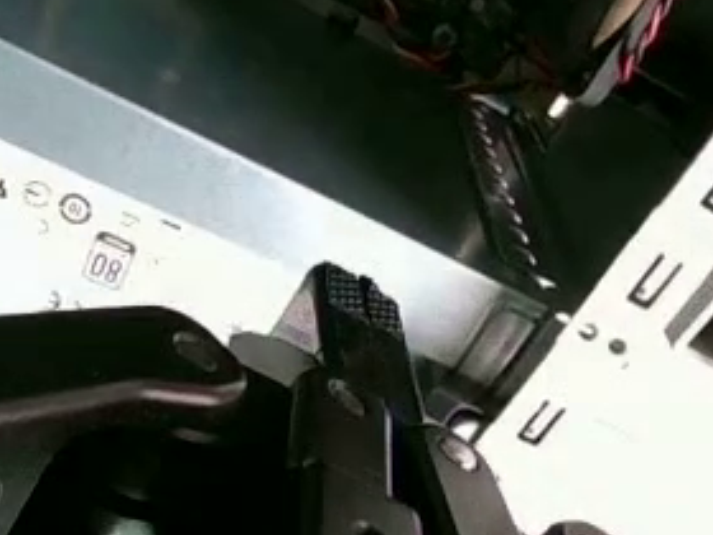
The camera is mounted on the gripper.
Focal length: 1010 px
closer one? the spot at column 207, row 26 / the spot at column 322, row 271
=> The spot at column 322, row 271.
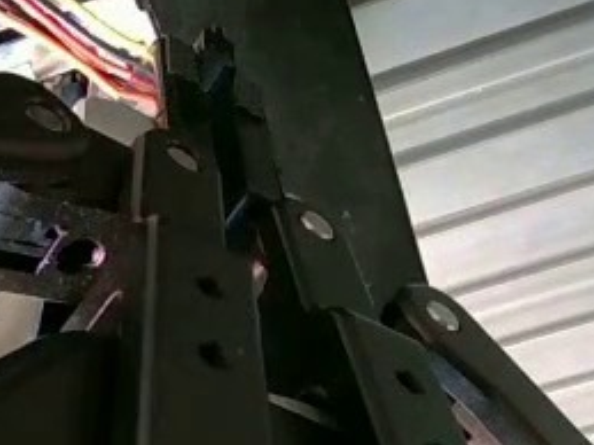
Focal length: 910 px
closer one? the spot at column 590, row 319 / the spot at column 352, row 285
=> The spot at column 352, row 285.
